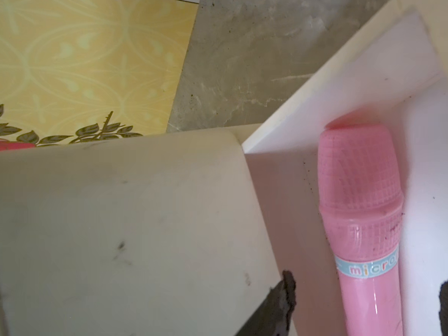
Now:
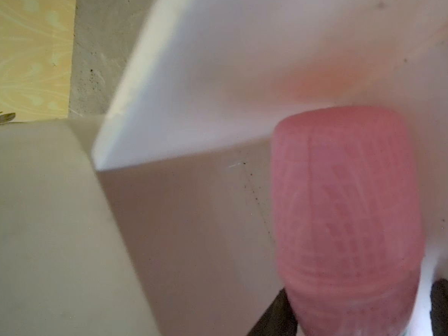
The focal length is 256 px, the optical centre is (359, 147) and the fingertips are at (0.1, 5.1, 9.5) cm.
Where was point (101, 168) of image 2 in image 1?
[246, 152]
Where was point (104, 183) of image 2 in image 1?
[247, 160]
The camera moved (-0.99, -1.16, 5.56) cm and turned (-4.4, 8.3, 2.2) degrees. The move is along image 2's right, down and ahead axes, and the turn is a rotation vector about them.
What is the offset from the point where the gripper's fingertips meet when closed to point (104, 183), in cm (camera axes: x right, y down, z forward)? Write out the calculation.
Same point in image 1: (247, 160)
Lens distortion: small
With the camera's turn undone = (247, 160) rotated by (4.4, -8.3, -2.2) degrees = (200, 146)
Parallax in x = 200 − 104 = 96 px
Pixels from centre = 200 − 359 = -159 px
Depth = (focal length × move right − pixels from centre × move ahead) ÷ parallax = (256 × (-0.99) − (-159) × 5.56) ÷ 96 = (-253.44 − (-884.04)) ÷ 96 = 630.6 ÷ 96 = 6.6 cm
Right of the camera = (x − centre x) × depth ÷ focal length = (104 − 359) × 6.6 ÷ 256 = -6.6 cm
Down from the camera = (y − centre y) × depth ÷ focal length = (183 − 147) × 6.6 ÷ 256 = 0.9 cm
From the fingertips = (right, down, depth) − fingertips = (-6.6, 0.9, 6.6) − (0.1, 5.1, 9.5) = (-6.7, -4.2, -2.9) cm
Between the fingers? no
